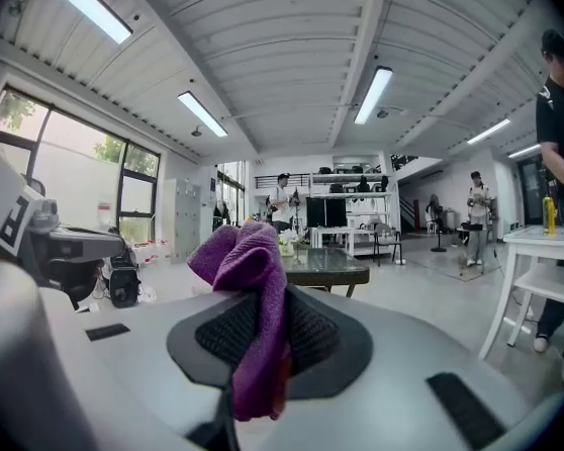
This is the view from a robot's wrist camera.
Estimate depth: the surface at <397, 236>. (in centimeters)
Depth: 278.2 cm.
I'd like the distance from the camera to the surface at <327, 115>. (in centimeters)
I'd say 254.5 cm.
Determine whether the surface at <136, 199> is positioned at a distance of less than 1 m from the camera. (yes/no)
no
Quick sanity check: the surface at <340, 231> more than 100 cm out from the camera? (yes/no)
yes
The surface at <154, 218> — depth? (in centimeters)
307.3 cm.
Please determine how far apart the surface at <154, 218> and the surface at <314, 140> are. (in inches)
Close to 178.6 in.
